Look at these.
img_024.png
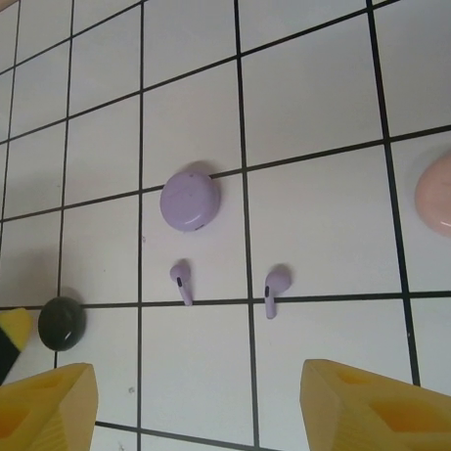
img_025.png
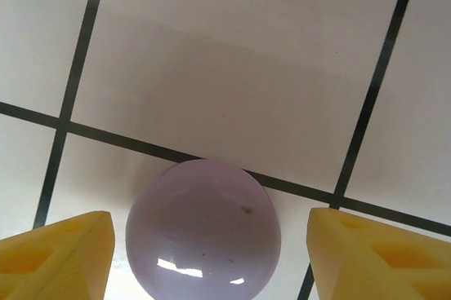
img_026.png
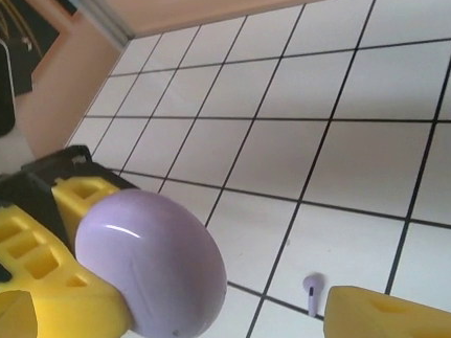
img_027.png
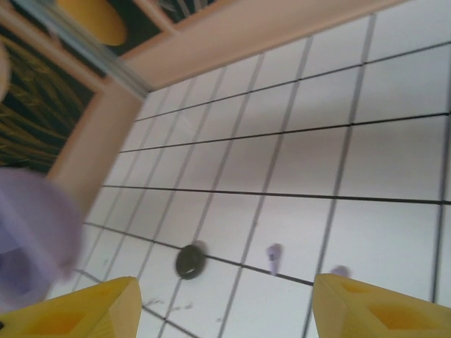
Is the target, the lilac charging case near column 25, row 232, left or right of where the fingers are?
left
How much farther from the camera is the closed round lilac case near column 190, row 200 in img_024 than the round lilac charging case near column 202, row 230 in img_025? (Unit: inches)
8.0 inches
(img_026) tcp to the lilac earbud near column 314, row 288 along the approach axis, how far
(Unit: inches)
7.8 inches
